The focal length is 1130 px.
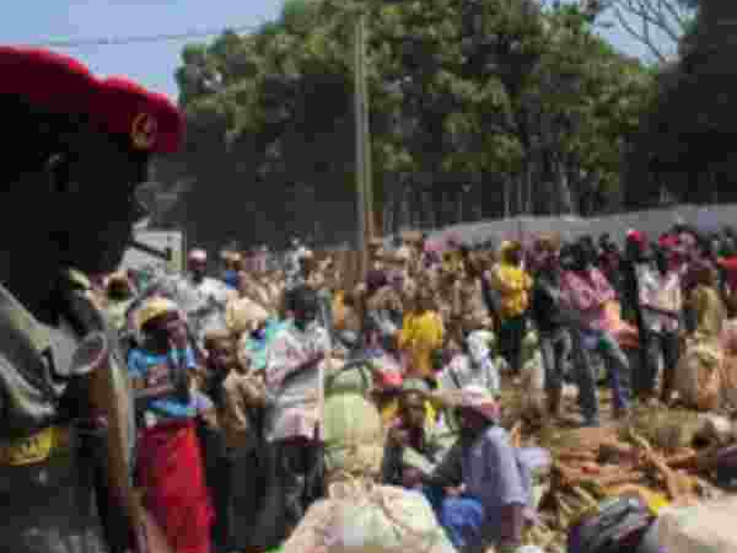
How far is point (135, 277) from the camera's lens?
10930mm

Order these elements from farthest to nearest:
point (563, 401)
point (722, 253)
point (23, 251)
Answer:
point (722, 253), point (563, 401), point (23, 251)

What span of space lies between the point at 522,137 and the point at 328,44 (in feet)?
19.0

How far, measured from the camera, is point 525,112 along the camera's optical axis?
23.5 metres

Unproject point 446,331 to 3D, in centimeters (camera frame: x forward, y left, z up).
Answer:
(969, -67, -47)

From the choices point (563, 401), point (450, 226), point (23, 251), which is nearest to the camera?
point (23, 251)

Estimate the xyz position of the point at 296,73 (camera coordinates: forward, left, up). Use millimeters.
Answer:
(27824, 1766, 5016)

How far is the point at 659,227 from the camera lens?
15921mm

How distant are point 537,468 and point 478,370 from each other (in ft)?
4.09

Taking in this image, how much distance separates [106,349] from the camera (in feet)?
4.32

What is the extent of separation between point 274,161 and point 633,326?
2085cm

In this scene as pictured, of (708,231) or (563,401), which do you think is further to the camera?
(708,231)

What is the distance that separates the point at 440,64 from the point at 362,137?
7565 millimetres

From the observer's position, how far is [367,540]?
175 inches

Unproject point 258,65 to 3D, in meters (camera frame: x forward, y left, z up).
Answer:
(30.92, 3.00, 5.77)

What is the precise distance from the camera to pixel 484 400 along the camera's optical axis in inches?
205

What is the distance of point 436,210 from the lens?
28.1 m

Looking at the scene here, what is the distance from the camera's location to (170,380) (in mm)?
6213

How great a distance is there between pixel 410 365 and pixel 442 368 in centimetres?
45

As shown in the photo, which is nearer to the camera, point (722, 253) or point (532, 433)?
point (532, 433)

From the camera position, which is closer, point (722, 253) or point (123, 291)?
point (123, 291)

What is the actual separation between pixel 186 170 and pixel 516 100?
1675cm

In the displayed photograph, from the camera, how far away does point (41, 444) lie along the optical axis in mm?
1239
